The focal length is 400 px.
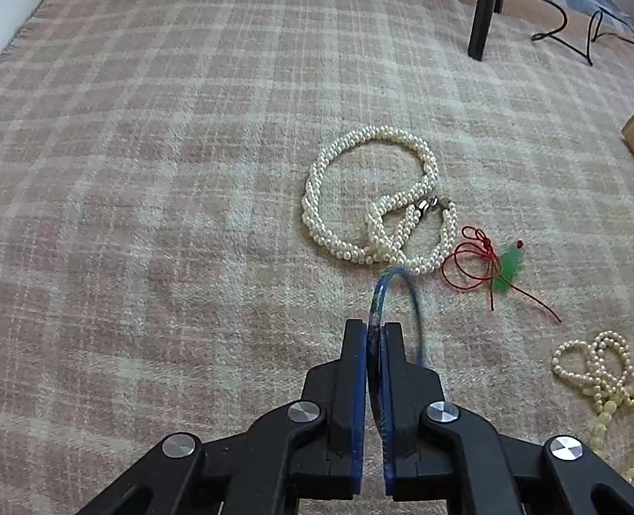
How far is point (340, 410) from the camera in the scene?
84 mm

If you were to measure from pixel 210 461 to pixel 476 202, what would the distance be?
208 millimetres

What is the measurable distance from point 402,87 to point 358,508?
27.1 centimetres

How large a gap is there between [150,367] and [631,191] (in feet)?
1.163

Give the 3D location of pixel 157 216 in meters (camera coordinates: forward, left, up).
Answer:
(0.204, 0.086, 0.021)

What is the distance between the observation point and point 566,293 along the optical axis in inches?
7.91

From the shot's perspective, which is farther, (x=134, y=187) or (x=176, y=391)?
(x=134, y=187)

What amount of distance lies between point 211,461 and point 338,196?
0.169 metres

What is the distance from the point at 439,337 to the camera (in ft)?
0.610

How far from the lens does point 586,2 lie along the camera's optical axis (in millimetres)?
507

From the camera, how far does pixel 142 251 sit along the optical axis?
0.193 meters

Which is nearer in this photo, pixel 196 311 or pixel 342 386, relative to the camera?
pixel 342 386

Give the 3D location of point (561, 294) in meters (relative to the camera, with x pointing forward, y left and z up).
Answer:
(0.200, -0.140, -0.024)

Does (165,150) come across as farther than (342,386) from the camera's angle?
Yes

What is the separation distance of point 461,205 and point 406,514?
0.566 ft

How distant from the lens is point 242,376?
17.1 centimetres

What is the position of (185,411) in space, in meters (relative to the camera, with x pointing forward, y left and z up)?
(0.161, 0.059, -0.068)

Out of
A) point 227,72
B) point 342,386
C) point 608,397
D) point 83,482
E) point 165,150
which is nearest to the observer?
point 342,386

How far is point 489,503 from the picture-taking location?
2.10 inches

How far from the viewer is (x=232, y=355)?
0.175 meters

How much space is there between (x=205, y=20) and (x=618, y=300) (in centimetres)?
38.8

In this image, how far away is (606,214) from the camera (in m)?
0.235

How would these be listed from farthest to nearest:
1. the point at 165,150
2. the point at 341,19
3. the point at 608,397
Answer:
1. the point at 341,19
2. the point at 165,150
3. the point at 608,397
